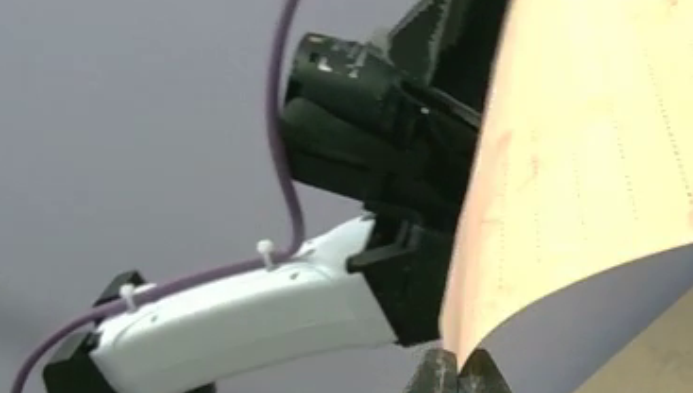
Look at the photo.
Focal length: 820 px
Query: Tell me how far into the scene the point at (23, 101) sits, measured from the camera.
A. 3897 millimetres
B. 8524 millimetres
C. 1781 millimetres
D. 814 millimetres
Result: D
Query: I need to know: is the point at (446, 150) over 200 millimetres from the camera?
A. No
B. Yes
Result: B
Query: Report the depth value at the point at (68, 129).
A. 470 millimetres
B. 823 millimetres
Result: B
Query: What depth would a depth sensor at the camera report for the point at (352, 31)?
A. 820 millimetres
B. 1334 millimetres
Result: A
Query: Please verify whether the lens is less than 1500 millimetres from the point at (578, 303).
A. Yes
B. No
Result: A
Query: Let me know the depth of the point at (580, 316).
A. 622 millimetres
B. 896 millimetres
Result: B
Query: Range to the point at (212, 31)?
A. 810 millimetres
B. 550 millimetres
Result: A
